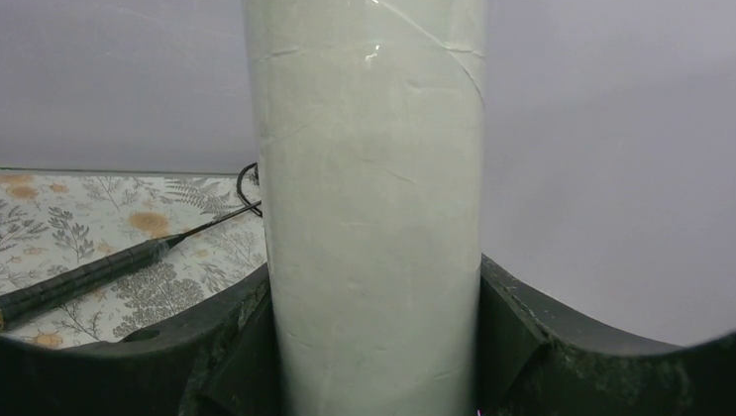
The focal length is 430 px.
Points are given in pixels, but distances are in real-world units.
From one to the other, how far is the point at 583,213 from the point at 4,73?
0.831 metres

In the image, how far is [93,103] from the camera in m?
0.649

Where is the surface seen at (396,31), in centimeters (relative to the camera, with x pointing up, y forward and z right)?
(3.4, 8.3, 0.6)

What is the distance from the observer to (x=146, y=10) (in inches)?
24.55

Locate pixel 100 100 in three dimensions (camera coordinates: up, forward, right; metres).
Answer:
(0.162, 0.654, -0.404)

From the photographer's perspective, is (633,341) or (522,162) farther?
(522,162)

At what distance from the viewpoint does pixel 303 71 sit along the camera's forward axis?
0.086m

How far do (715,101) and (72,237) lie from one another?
789 millimetres

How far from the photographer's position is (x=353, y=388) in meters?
0.097

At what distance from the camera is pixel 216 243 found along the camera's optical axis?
1.879 ft

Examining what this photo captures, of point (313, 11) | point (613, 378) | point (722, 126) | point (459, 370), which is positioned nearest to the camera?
point (613, 378)

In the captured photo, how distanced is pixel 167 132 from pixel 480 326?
0.750m

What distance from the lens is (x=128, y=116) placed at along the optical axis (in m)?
0.689

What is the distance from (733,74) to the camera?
0.504 meters

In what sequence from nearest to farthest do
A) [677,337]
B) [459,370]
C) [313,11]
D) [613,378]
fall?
[613,378], [313,11], [459,370], [677,337]

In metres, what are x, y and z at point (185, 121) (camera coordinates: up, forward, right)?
(0.150, 0.748, -0.315)

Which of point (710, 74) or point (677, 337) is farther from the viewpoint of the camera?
point (677, 337)

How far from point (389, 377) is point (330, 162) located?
50 millimetres

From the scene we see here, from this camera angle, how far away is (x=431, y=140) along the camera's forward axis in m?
0.089

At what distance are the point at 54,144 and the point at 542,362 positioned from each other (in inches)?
30.50

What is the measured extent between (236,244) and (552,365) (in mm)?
563

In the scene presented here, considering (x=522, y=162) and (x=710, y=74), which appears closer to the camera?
(x=710, y=74)

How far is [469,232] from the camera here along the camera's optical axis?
101mm
